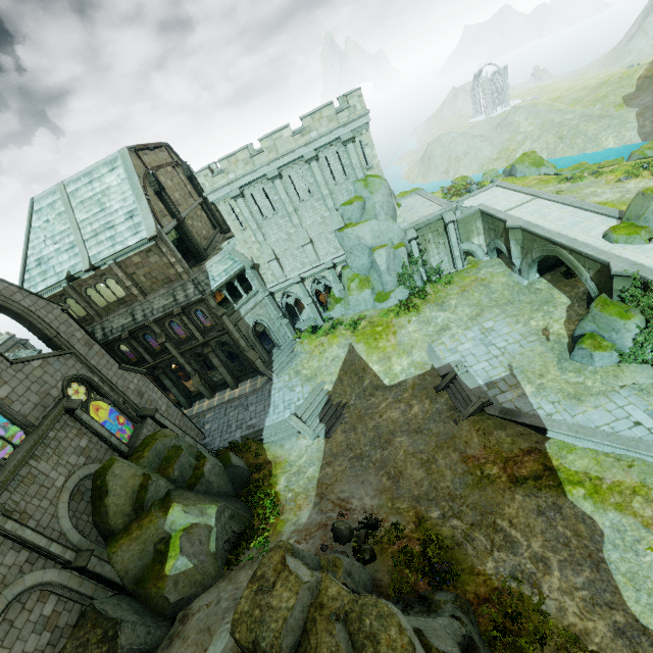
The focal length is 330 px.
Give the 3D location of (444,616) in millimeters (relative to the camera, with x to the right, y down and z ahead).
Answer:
(4354, 10724, 12062)

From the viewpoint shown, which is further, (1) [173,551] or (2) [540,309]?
(2) [540,309]

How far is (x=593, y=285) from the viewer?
19.0 metres

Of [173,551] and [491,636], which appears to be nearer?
[491,636]

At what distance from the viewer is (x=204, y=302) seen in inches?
1053

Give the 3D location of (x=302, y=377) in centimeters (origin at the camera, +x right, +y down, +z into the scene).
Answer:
(-208, 439, 2836)

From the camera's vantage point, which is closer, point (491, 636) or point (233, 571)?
point (491, 636)

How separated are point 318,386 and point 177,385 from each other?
13.9m

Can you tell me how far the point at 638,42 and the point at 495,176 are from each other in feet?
242

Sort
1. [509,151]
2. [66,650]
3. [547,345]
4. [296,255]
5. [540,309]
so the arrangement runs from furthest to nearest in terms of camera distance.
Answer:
[509,151], [296,255], [540,309], [547,345], [66,650]

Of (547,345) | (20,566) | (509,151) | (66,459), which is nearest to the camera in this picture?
(20,566)

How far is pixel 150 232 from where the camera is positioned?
24109 millimetres

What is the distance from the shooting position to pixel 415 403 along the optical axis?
22.4 meters

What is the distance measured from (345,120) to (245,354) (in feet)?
66.9

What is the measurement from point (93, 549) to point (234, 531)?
20.8ft

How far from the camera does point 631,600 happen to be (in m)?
12.1

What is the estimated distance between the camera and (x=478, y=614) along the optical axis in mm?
13078

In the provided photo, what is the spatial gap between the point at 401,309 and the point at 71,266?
87.6 ft

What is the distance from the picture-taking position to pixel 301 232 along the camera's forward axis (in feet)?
92.4

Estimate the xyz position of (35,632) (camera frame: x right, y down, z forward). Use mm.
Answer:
(-11278, 11831, 12641)

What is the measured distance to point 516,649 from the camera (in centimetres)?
1207

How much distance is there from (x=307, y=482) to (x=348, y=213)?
20555mm

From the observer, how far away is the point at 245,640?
9.67m
